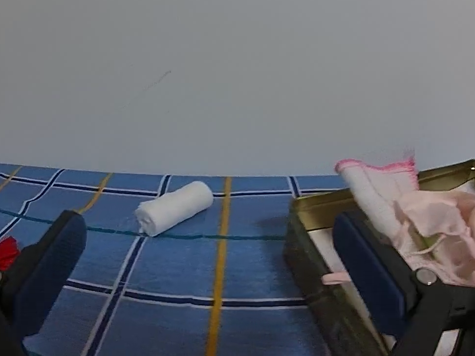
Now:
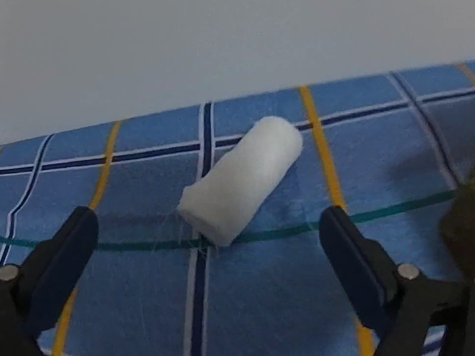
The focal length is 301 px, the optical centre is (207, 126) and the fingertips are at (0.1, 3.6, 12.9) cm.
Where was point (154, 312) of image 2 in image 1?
[104, 259]
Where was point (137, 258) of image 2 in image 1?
[103, 235]
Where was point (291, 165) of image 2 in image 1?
[203, 209]
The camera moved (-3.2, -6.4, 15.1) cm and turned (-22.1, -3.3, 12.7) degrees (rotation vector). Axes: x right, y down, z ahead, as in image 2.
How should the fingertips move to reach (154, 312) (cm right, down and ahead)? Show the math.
In image 1: (104, 259)
Lens distortion: significant, but it mostly cancels in the depth
Corrected for the turn = (104, 259) rotated by (22.1, 3.3, -12.7) degrees = (148, 150)
Disparity in y = 150 - 312 = -162 px
Pixels from centre = 150 - 126 = 24 px
Depth = (focal length × move down - pixels from centre × move ahead) / disparity = (301 × (-6.4) - 24 × 15.1) / (-162) = (-1926.4 - 362.4) / (-162) = -2288.8 / (-162) = 14.1 cm
Right of the camera ≈ -2.9 cm
Down from the camera ≈ 10.3 cm
From the fingertips = (right, down, depth) - fingertips = (-2.9, 10.3, 14.1) - (0.1, 3.6, 12.9) = (-3.0, 6.7, 1.2) cm
Would closing now pinch that exact spot? no
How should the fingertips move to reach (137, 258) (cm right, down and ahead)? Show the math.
In image 1: (103, 235)
Lens distortion: significant, but it mostly cancels in the depth
Corrected for the turn = (103, 235) rotated by (22.1, 3.3, -12.7) degrees = (140, 131)
Disparity in y = 131 - 258 = -127 px
Pixels from centre = 131 - 126 = 5 px
Depth = (focal length × move down - pixels from centre × move ahead) / disparity = (301 × (-6.4) - 5 × 15.1) / (-127) = (-1926.4 - 75.5) / (-127) = -2001.9 / (-127) = 15.8 cm
Right of the camera ≈ -4.0 cm
Down from the camera ≈ 7.6 cm
From the fingertips = (right, down, depth) - fingertips = (-4.0, 7.6, 15.8) - (0.1, 3.6, 12.9) = (-4.1, 4.0, 2.9) cm
Would closing now pinch that exact spot? no
